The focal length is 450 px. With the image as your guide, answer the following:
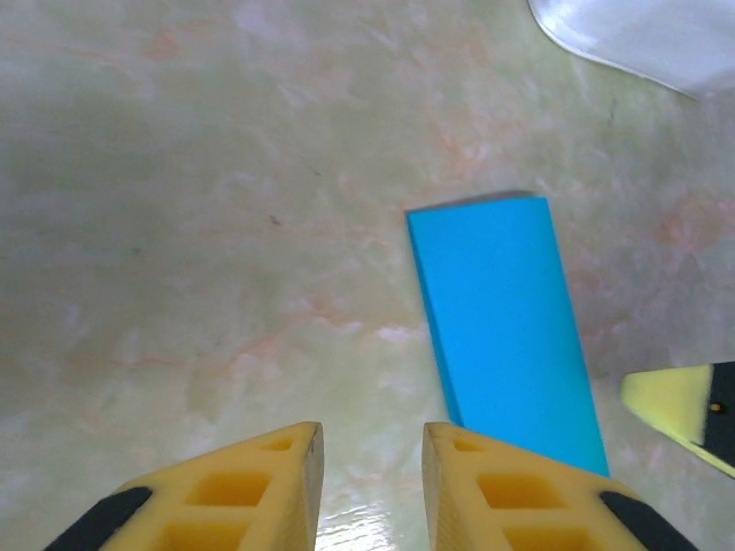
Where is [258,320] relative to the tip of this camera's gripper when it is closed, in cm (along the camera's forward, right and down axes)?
(8.2, -4.4, -1.2)

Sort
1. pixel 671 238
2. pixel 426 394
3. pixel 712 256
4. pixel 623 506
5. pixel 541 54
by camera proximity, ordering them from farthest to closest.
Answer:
1. pixel 712 256
2. pixel 671 238
3. pixel 541 54
4. pixel 426 394
5. pixel 623 506

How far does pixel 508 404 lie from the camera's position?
22.3 centimetres

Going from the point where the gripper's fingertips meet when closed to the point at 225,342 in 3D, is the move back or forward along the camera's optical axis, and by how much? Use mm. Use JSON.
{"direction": "forward", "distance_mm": 74}

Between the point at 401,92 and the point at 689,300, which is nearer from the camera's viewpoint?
the point at 401,92

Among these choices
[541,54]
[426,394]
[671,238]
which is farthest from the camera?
[671,238]

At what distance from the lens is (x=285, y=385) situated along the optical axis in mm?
179

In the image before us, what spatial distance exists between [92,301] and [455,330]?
0.494 ft

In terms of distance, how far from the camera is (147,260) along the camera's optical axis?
0.160 m

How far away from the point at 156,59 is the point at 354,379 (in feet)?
0.491

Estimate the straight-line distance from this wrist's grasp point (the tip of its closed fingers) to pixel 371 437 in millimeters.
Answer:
107

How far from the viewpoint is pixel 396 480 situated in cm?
19.8

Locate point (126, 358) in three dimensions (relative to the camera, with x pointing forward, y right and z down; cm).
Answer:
(15.3, -8.2, 2.8)

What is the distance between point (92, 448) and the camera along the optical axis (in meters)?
0.144

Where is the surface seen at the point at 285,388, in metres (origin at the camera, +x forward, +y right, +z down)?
(0.179, -0.033, 0.045)

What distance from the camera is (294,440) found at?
0.081 m

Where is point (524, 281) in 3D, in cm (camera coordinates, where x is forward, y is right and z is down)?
(24.0, 8.3, 0.4)

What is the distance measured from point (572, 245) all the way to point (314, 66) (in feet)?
0.616

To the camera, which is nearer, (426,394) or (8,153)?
(8,153)

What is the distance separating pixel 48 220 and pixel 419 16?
20.5 centimetres

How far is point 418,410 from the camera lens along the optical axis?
0.208 m

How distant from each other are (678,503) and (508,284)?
8.41 inches

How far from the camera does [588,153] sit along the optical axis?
1.001 feet

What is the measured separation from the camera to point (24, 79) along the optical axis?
0.487 ft

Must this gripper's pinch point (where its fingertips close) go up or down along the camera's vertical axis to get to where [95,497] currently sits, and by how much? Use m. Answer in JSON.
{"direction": "down", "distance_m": 0.041}

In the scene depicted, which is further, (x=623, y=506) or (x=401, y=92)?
(x=401, y=92)

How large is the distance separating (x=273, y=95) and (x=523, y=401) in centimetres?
18.8
